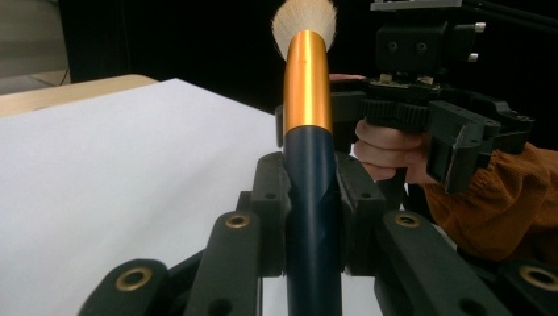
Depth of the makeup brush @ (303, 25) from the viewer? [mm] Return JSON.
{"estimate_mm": 106}
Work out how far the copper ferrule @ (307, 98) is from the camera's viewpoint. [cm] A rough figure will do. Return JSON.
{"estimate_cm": 9}
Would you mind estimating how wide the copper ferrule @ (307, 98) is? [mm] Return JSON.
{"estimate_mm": 15}
